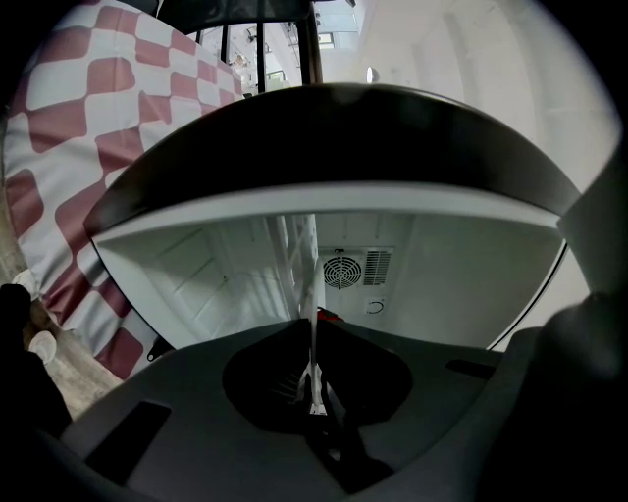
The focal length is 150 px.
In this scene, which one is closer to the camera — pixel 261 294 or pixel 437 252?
pixel 437 252

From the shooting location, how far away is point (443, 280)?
0.16 metres

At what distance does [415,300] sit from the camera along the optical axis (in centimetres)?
22.9

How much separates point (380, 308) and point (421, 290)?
0.15 metres

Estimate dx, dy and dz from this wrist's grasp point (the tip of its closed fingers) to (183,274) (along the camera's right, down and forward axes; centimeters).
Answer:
(-21.9, -1.3, 8.3)

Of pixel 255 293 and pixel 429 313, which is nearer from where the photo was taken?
pixel 429 313

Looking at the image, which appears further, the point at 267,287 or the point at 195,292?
the point at 267,287

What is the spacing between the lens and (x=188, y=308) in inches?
7.80

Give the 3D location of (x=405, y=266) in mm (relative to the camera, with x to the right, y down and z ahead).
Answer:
(182, 33, 263)

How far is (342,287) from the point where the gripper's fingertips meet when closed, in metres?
0.21

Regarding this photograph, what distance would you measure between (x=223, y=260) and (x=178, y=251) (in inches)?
4.29

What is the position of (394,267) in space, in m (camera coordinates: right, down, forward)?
(0.166, 0.037, 0.279)

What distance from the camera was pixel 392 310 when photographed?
32.0 cm

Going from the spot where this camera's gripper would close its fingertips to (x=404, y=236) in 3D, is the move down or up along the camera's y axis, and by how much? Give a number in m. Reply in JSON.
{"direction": "up", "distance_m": 0.076}

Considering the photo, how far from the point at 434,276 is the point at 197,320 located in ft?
1.31

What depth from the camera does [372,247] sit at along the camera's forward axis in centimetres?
26.3

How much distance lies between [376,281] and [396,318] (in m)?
0.10

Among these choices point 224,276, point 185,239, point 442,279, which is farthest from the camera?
point 224,276

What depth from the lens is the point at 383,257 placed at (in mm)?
271

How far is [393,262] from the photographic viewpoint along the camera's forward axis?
0.899 feet

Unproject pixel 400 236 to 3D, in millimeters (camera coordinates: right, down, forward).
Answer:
(159, -23, 246)

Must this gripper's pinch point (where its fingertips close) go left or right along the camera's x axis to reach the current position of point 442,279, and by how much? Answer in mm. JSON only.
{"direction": "right", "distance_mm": 171}

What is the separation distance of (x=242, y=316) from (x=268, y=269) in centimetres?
16.5

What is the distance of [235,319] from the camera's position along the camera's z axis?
0.32m

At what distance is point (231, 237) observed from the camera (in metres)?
0.28

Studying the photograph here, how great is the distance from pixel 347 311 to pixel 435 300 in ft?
0.72

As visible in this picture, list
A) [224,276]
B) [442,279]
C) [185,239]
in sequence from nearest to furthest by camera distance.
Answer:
[442,279] → [185,239] → [224,276]
